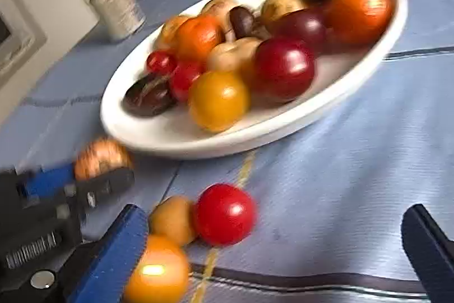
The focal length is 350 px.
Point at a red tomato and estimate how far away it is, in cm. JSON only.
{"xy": [225, 214], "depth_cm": 15.8}
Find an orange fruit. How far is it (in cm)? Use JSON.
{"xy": [158, 272], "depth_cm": 14.2}
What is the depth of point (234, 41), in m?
0.265
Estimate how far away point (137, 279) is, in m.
0.137
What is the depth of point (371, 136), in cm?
18.9
